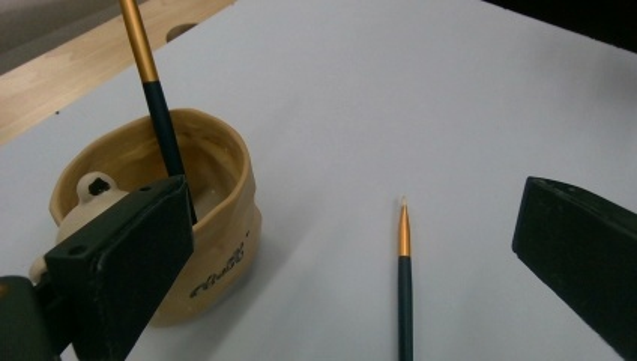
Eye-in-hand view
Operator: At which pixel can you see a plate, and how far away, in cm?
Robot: no plate in view
Operator: How far is the surface at <110, 185> from the loose brush located at <404, 283>? In cm, please. Just the number.
Robot: 15.7
